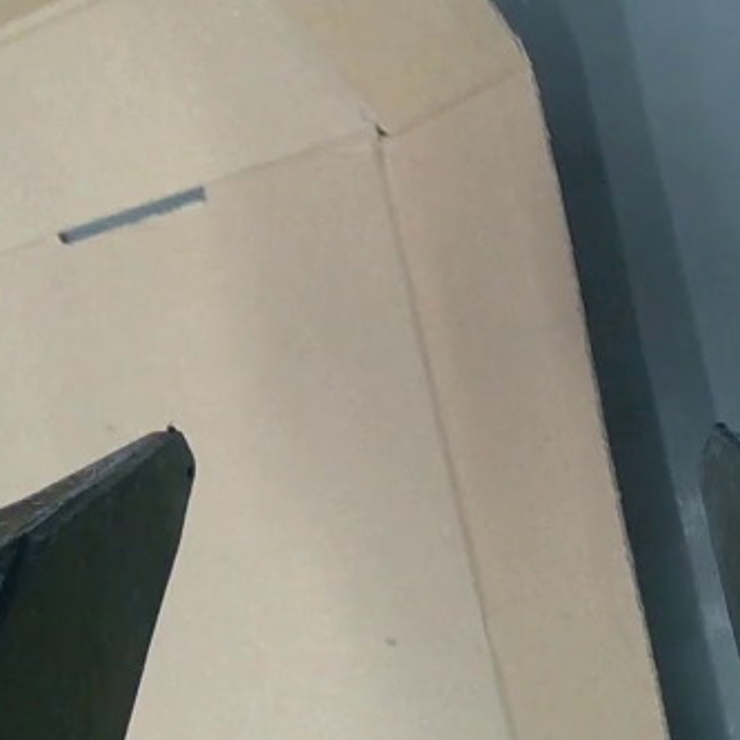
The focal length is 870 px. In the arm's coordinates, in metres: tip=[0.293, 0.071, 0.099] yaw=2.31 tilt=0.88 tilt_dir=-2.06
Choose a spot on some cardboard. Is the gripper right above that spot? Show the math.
Cardboard: pixel (401, 656)
Going straight down, the gripper lands at: (571, 390)
Gap right in the image ≈ -0.051 m
Gap up in the image ≈ -0.082 m
Image right, in the arm's axes = (cos(yaw), sin(yaw)) = (cos(2.31), sin(2.31)) = (-0.674, 0.739)
Image up, in the arm's axes = (-sin(yaw), cos(yaw)) = (-0.739, -0.674)
Move = gap right · image right + gap up · image up = -0.051 · (-0.674, 0.739) + (-0.082) · (-0.739, -0.674) = (0.095, 0.018) m
Target = tip + move = (0.293, 0.071) + (0.095, 0.018) = (0.388, 0.089) m
Length of the move = √(0.095² + 0.018²) = 0.097 m
Lined up (within 0.02 m)? 0.097 ≥ 0.02, so no
